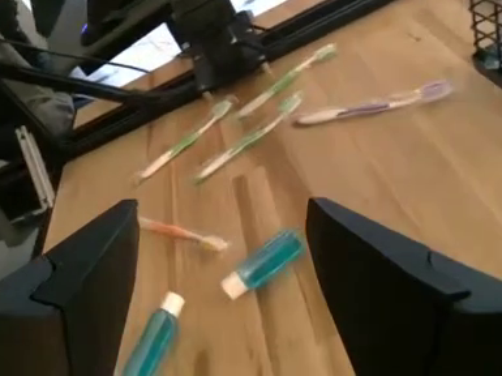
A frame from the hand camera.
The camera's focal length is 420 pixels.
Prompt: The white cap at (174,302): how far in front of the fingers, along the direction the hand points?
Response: 25.8cm from the fingertips.

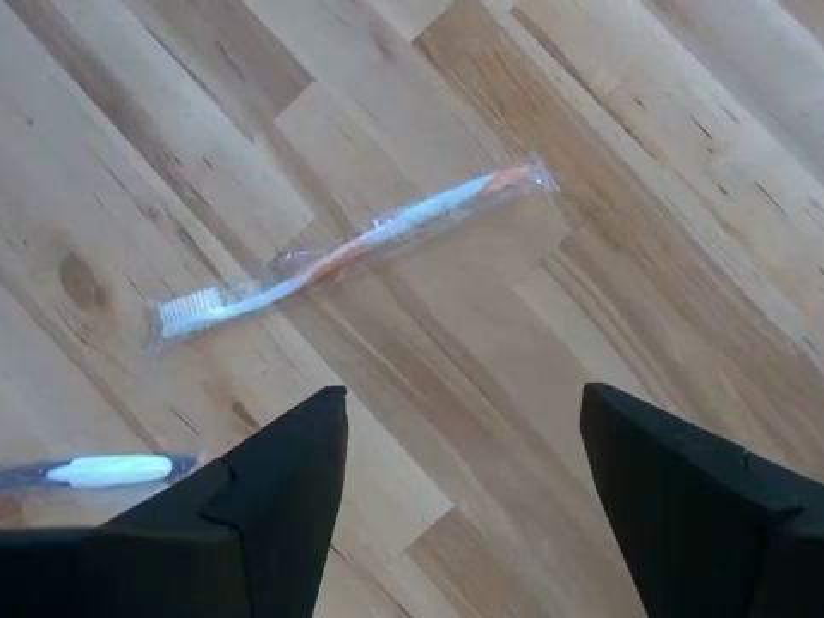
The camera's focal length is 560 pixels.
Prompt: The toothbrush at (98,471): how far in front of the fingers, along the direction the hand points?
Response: 12.7cm from the fingertips.

